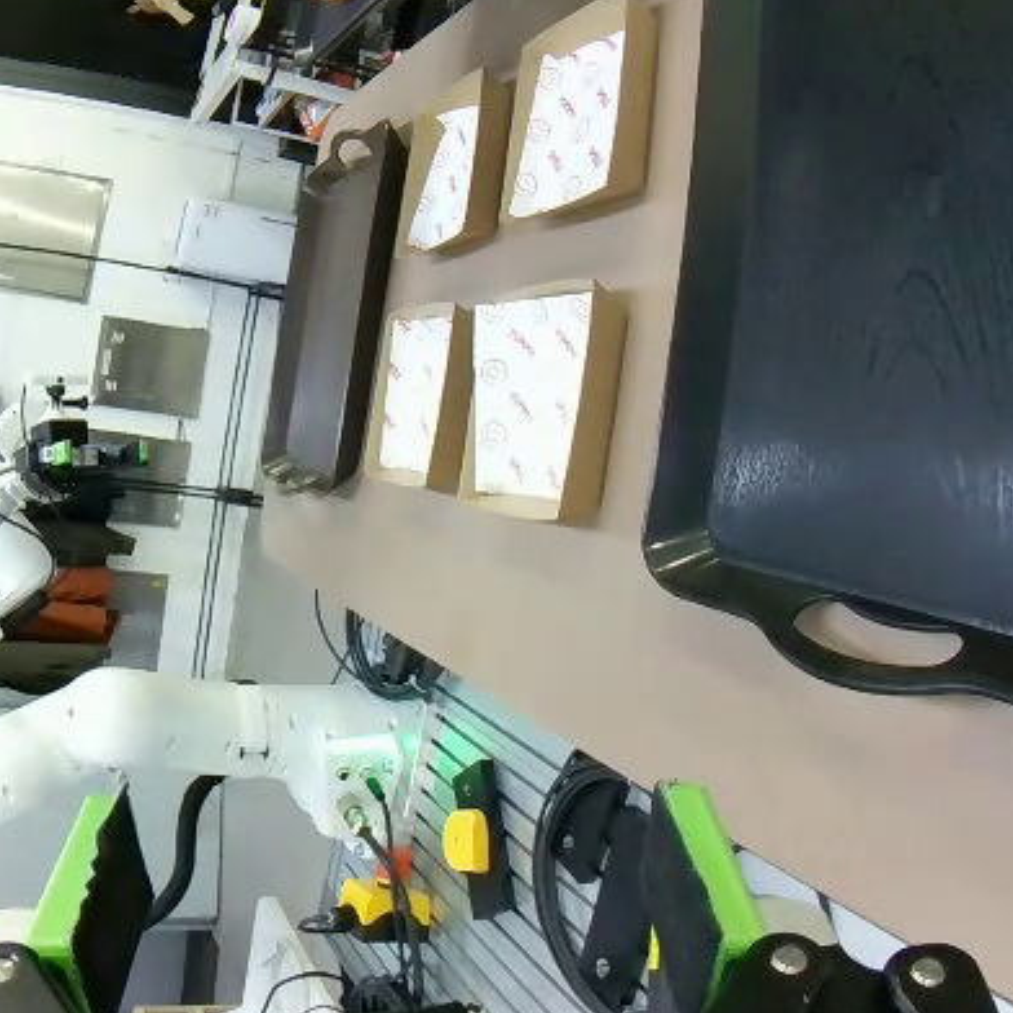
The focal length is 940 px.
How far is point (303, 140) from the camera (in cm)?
354.2
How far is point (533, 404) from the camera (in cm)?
59.1
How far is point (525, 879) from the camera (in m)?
0.815
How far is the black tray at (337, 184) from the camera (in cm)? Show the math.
Physical span ≈ 40.8 cm
Edge pixels: (305, 490), (361, 132)
Span in the image = √((361 − 305)² + (490 − 132)²) = 362 px
Distance from the camera = focal length × physical span / span in the image = 940 × 40.8 / 362 = 105.9 cm
